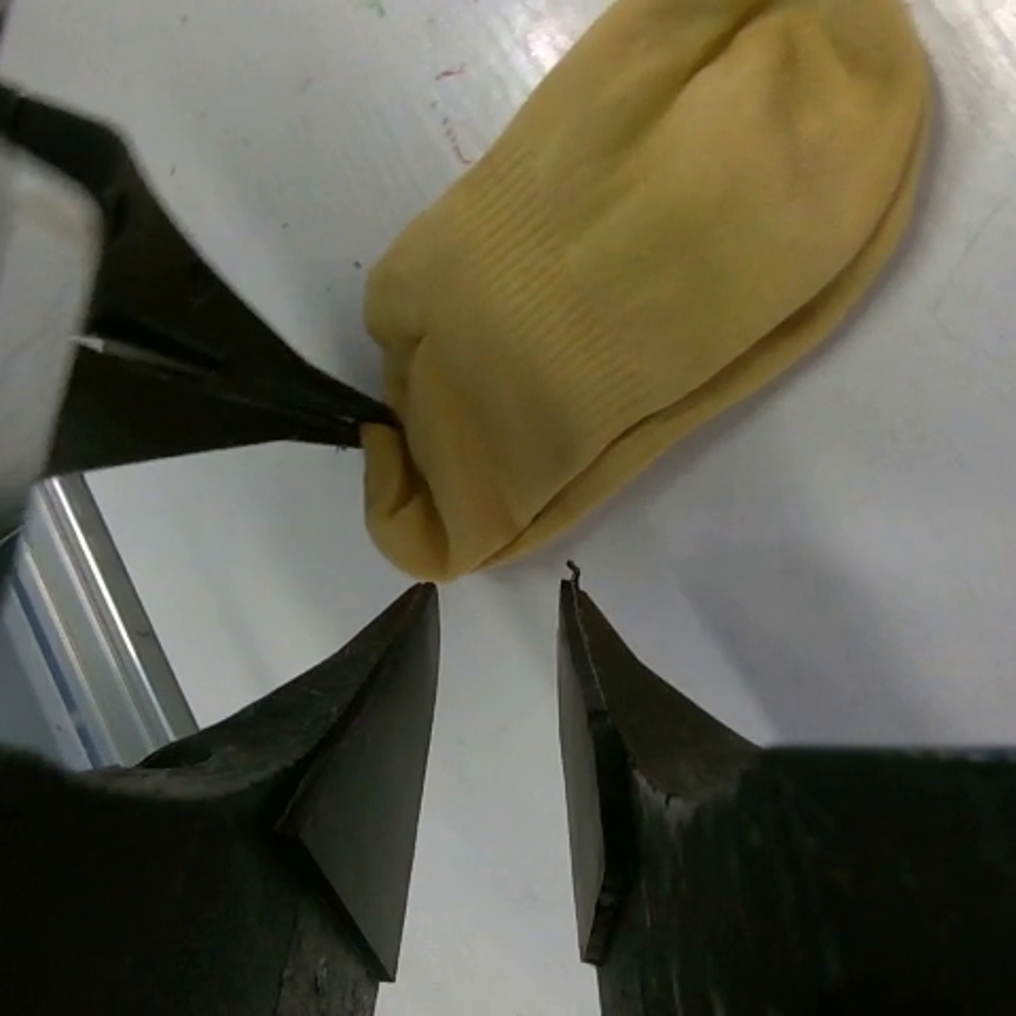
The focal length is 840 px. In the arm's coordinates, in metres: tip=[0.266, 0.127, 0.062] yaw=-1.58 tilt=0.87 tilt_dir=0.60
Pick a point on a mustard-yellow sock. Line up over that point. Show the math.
Mustard-yellow sock: at (693, 200)
Going straight down, the gripper lands at: (634, 546)
Error right in the picture ≈ 0.018 m
Error up in the picture ≈ 0.073 m
Picture right, in the arm's axes = (cos(yaw), sin(yaw)) = (cos(-1.58), sin(-1.58)) = (-0.009, -1.000)
Picture up, in the arm's axes = (-sin(yaw), cos(yaw)) = (1.000, -0.009)
Move = error right * picture right + error up * picture up = 0.018 * (-0.009, -1.000) + 0.073 * (1.000, -0.009) = (0.073, -0.019) m
New position = tip + move = (0.266, 0.127) + (0.073, -0.019) = (0.339, 0.108) m
Length of the move = sqrt(0.073^2 + (-0.019)^2) = 0.075 m
Already lined up (within 0.02 m)? 0.075 >= 0.02, so no
